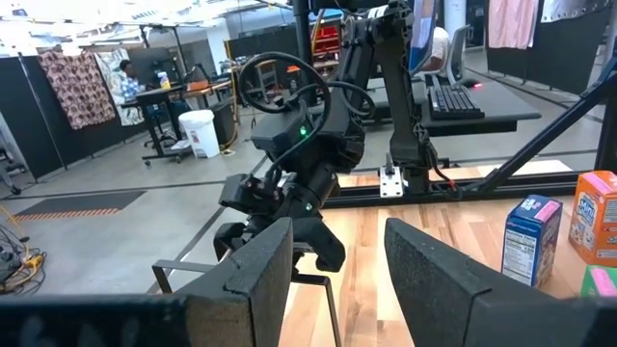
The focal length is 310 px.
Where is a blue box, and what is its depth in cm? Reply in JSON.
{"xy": [534, 218], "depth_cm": 39.0}
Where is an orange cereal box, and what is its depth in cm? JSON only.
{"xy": [592, 237], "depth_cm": 44.7}
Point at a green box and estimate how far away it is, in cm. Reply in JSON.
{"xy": [599, 285], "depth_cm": 28.6}
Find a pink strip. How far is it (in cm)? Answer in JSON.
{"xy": [551, 206], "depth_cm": 40.6}
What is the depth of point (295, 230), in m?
0.294
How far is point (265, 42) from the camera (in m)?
5.275
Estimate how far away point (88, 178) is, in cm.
420.7
